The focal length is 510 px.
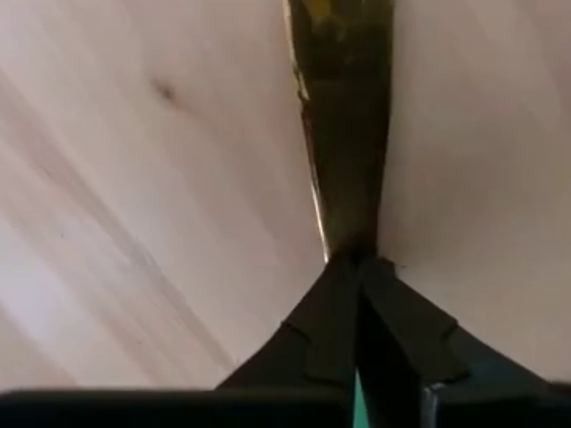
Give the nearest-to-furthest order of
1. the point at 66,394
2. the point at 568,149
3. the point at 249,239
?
the point at 66,394, the point at 568,149, the point at 249,239

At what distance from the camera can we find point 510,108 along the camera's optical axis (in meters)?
0.089

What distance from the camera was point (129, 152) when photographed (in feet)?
0.360

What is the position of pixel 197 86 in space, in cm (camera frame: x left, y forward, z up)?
(1.7, 10.0, 2.5)

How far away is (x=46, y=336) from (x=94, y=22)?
0.278 feet

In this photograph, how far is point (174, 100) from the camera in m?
0.102

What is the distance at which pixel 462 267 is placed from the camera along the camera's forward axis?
105 millimetres

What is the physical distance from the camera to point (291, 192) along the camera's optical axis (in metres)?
0.106

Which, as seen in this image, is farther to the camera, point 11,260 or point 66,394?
point 11,260

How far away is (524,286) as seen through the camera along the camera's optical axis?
0.104m

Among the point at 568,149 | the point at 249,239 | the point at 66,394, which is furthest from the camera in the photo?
the point at 249,239

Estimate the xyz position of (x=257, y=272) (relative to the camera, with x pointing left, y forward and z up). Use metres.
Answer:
(0.006, 0.116, -0.013)

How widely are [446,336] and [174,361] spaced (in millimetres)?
85

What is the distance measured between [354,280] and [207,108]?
4.5 centimetres

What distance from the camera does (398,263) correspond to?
10.8 cm

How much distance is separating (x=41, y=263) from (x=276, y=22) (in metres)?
0.083

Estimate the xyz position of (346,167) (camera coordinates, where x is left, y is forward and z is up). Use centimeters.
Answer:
(-1.2, 9.8, 0.9)

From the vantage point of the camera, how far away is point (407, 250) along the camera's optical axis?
0.347 ft

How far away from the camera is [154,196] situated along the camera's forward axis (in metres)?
0.113

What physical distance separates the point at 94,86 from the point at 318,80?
0.154 ft

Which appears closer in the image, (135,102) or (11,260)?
(135,102)

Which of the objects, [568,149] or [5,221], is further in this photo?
[5,221]
